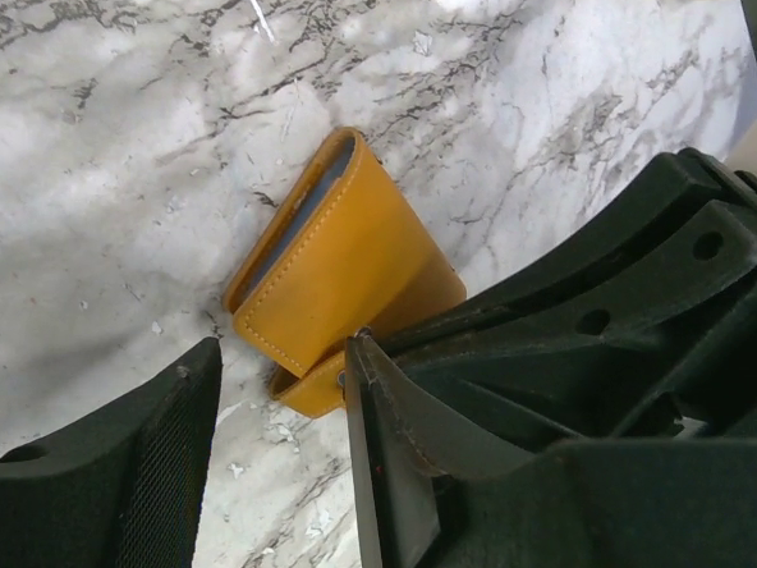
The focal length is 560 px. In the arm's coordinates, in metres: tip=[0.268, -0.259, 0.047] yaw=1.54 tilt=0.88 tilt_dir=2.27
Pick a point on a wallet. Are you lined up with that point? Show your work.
Wallet: pixel (347, 271)
Spot straight below the gripper: (231, 322)
Error right in the image ~ 0.044 m
Error up in the image ~ 0.007 m
Image right, in the arm's axes = (cos(yaw), sin(yaw)) = (cos(1.54), sin(1.54)) = (0.031, 1.000)
Image up, in the arm's axes = (-sin(yaw), cos(yaw)) = (-1.000, 0.031)
Move = error right * image right + error up * image up = 0.044 * (0.031, 1.000) + 0.007 * (-1.000, 0.031) = (-0.006, 0.044) m
Target = tip + move = (0.268, -0.259) + (-0.006, 0.044) = (0.262, -0.215) m
Length of the move = sqrt((-0.006)**2 + 0.044**2) = 0.044 m
Lined up (within 0.02 m)? 0.044 >= 0.02, so no
